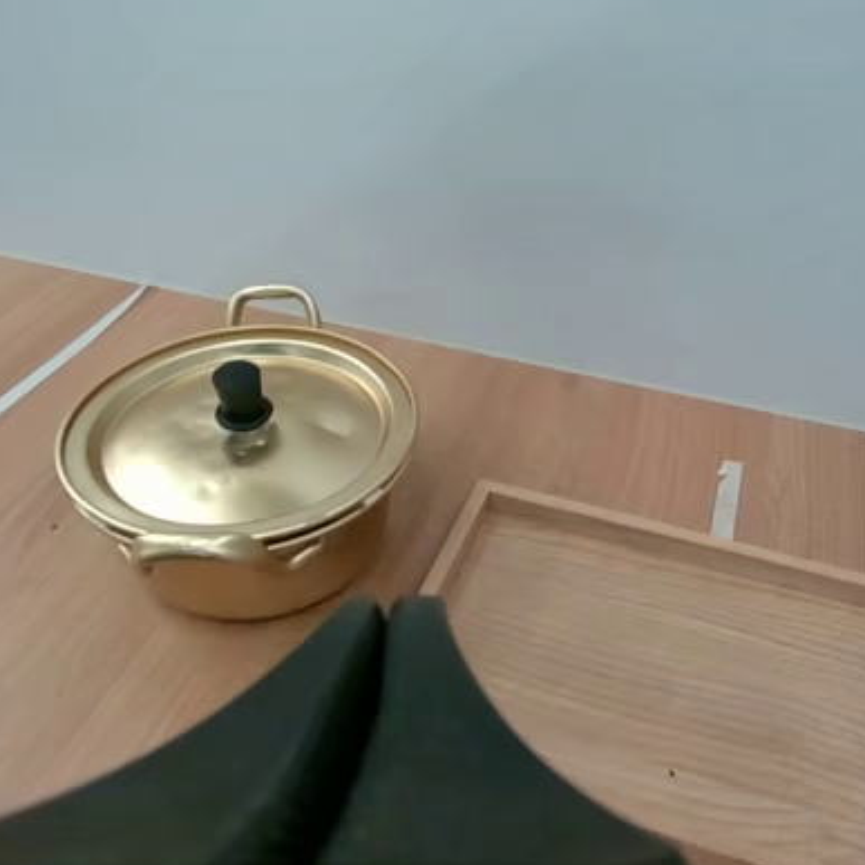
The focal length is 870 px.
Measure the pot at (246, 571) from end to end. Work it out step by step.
Physical size ≈ 15.0 cm
Edges: (157, 351), (360, 575)
Size in pixels = sqrt((360 - 157)^2 + (575 - 351)^2) = 302 px
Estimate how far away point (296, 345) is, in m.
0.441
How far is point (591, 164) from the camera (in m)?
0.518
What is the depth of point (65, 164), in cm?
64.0
